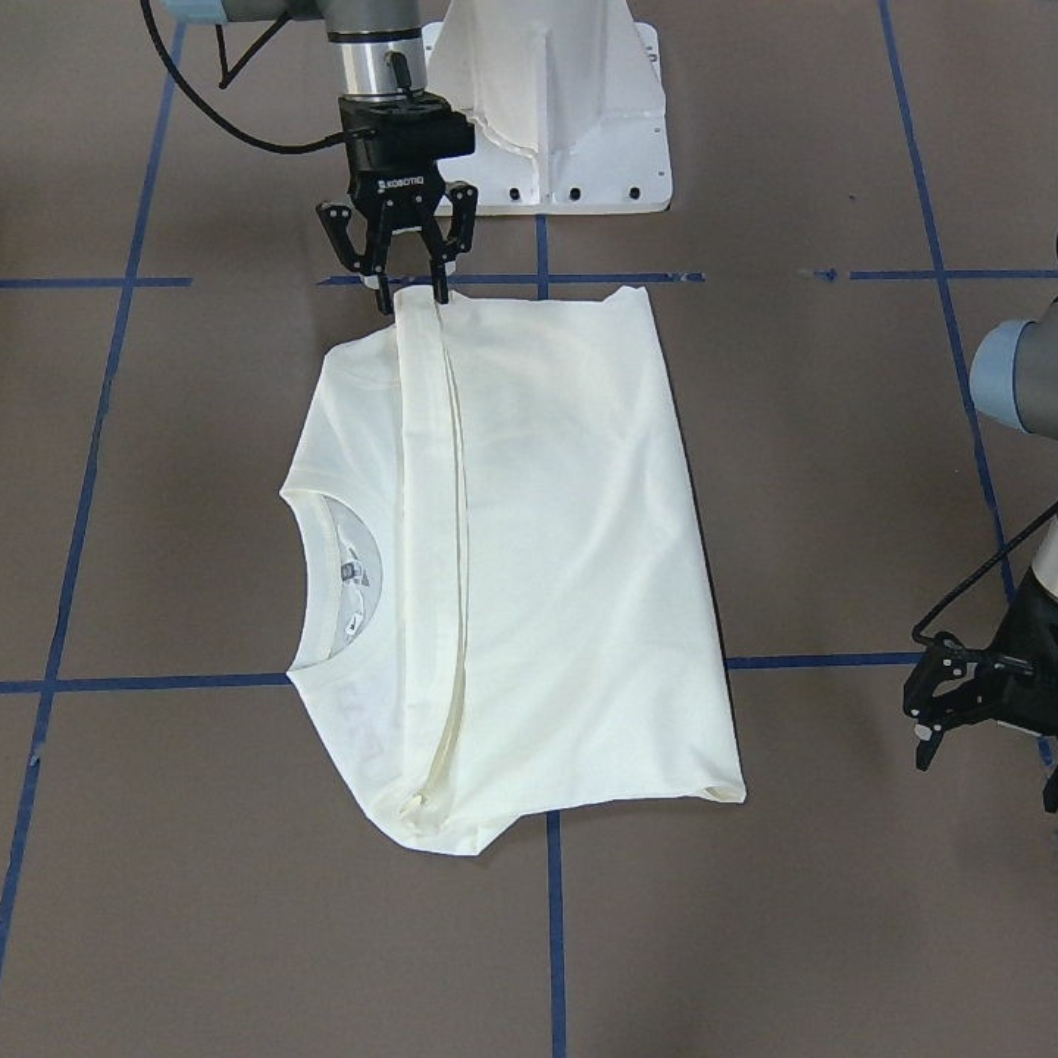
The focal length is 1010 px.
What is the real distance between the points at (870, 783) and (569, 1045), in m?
0.301
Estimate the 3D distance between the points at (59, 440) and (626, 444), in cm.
50.5
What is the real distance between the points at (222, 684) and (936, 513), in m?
0.628
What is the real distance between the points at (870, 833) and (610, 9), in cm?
77.0
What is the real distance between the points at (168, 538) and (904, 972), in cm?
68.8
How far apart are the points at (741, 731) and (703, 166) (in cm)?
60.0
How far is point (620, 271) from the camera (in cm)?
100.8
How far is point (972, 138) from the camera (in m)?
1.105
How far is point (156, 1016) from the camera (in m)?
0.718
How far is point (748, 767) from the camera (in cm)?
80.3
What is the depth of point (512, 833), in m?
0.778
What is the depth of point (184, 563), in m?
0.855
